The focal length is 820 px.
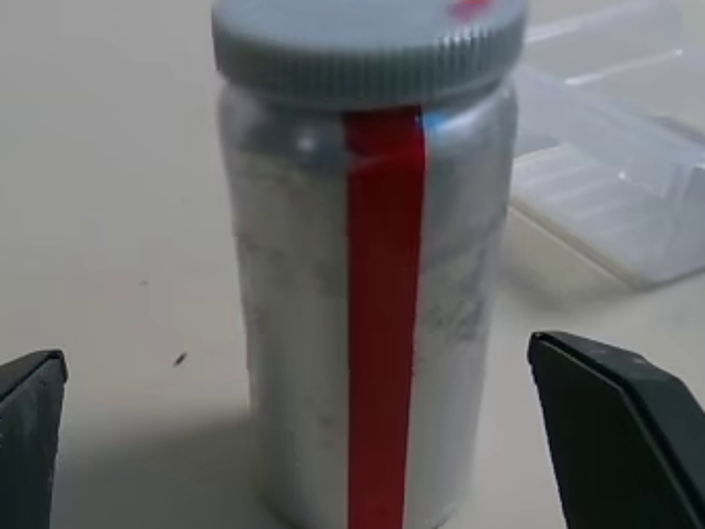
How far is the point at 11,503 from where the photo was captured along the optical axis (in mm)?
93

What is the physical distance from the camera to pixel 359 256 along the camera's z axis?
0.134 m

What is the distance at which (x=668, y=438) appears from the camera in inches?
3.68

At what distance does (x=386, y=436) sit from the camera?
6.32 inches

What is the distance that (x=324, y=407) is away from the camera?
0.512 feet

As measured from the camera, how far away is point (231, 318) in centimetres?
25.0

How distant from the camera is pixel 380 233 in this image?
0.433 feet

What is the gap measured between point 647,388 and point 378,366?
0.183ft

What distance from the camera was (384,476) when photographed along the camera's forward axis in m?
0.167

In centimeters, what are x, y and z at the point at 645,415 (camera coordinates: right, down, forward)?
(3.4, 1.8, 9.9)

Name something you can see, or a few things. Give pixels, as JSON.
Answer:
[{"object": "round grey cap", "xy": [355, 21]}]

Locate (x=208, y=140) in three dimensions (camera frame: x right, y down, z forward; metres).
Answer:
(-0.060, -0.051, 0.339)
